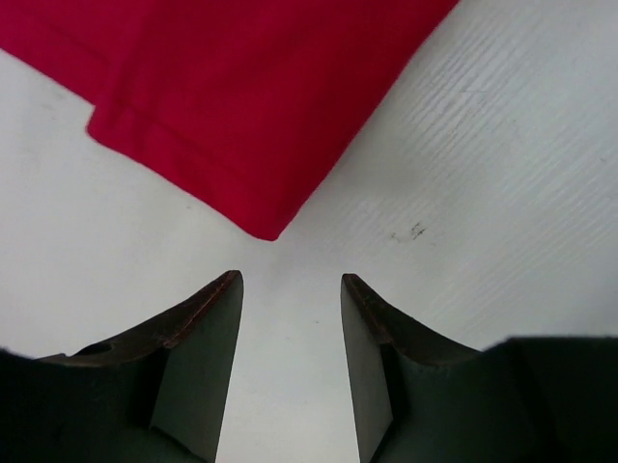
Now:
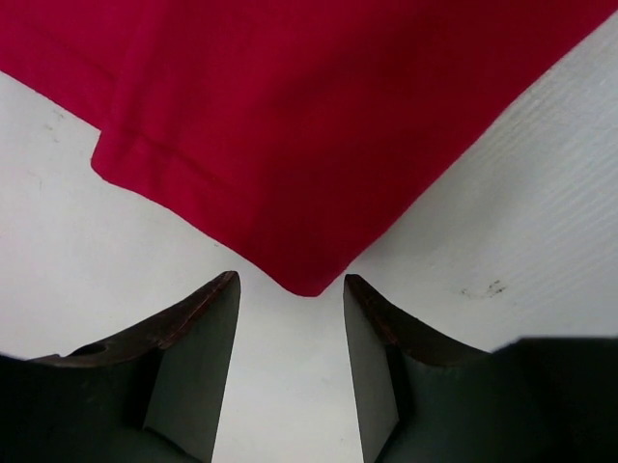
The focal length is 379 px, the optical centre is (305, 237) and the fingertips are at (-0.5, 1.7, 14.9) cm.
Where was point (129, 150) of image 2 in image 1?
[119, 119]
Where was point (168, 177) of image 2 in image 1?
[150, 141]
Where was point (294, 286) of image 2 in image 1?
[257, 233]
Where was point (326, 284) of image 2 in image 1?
[282, 228]
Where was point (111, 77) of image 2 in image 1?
[105, 61]
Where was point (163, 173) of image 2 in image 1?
[146, 137]
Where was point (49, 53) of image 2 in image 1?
[54, 41]
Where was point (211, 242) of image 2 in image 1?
[189, 198]
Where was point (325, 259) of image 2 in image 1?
[280, 208]
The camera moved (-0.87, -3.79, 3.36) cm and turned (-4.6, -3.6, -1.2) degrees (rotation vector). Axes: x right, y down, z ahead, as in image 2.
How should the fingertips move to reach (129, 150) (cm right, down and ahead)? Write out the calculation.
In image 1: (119, 119)
Lens distortion: small
With the camera's turn undone = (119, 119) rotated by (4.6, 3.6, 1.2) degrees = (146, 85)
Parallax in y = 85 − 150 = -65 px
Pixels from centre = 85 − 237 = -152 px
Depth = (focal length × move down − pixels from centre × move ahead) / parallax = (379 × (-3.79) − (-152) × 3.36) / (-65) = (-1436.41 − (-510.72)) / (-65) = -925.69 / (-65) = 14.2 cm
Right of the camera = (x − centre x) × depth / focal length = (129 − 305) × 14.2 / 379 = -6.6 cm
Down from the camera = (y − centre y) × depth / focal length = (150 − 237) × 14.2 / 379 = -3.3 cm
From the fingertips = (right, down, depth) − fingertips = (-6.6, -3.3, 14.2) − (-0.5, 1.7, 14.9) = (-6.1, -5.0, -0.7) cm
If I closed now, would that point be between the fingertips? no
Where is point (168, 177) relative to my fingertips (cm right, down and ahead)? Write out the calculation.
In image 1: (150, 141)
Lens distortion: small
With the camera's turn undone = (150, 141) rotated by (4.6, 3.6, 1.2) degrees = (176, 108)
Parallax in y = 108 − 177 = -69 px
Pixels from centre = 108 − 237 = -129 px
Depth = (focal length × move down − pixels from centre × move ahead) / parallax = (379 × (-3.79) − (-129) × 3.36) / (-69) = (-1436.41 − (-433.44)) / (-69) = -1002.97 / (-69) = 14.5 cm
Right of the camera = (x − centre x) × depth / focal length = (168 − 305) × 14.5 / 379 = -5.2 cm
Down from the camera = (y − centre y) × depth / focal length = (177 − 237) × 14.5 / 379 = -2.3 cm
From the fingertips = (right, down, depth) − fingertips = (-5.2, -2.3, 14.5) − (-0.5, 1.7, 14.9) = (-4.7, -4.0, -0.4) cm
If I closed now, would that point be between the fingertips? no
